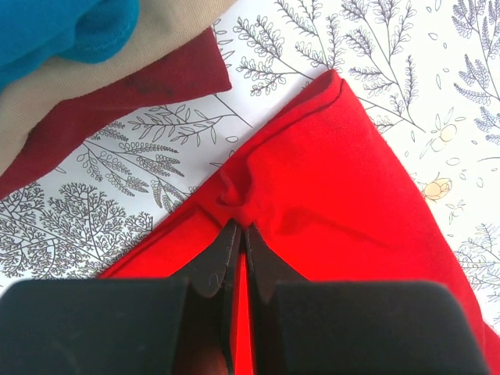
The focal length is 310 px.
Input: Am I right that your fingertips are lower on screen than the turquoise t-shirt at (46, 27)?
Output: Yes.
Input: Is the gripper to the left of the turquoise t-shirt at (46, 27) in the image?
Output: no
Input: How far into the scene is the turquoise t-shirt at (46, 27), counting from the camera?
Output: 6.2 cm or so.
